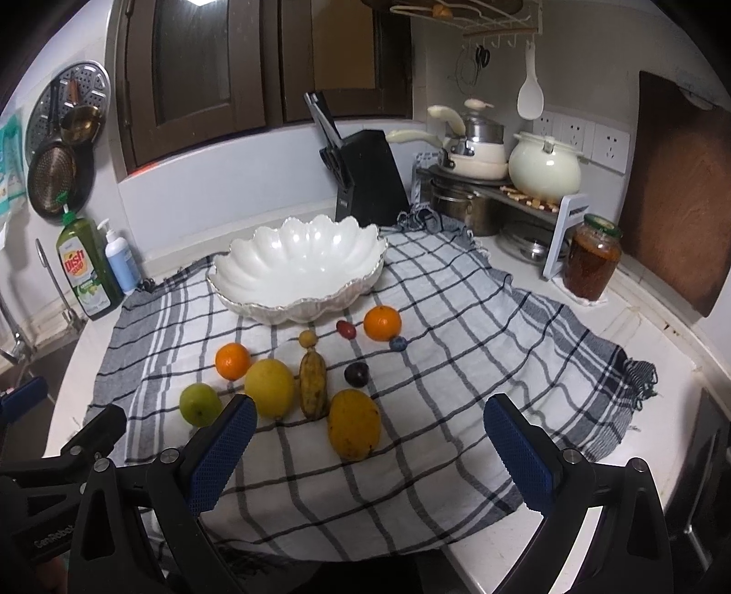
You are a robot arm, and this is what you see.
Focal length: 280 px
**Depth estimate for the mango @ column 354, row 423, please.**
9.3 in

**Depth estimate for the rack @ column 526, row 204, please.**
17.0 in

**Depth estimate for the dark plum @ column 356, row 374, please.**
11.7 in

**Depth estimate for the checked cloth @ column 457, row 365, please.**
12.7 in

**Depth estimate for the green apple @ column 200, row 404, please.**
9.5 in

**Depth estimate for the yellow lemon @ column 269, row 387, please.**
9.9 in

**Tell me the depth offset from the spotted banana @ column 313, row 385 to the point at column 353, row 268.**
7.9 in

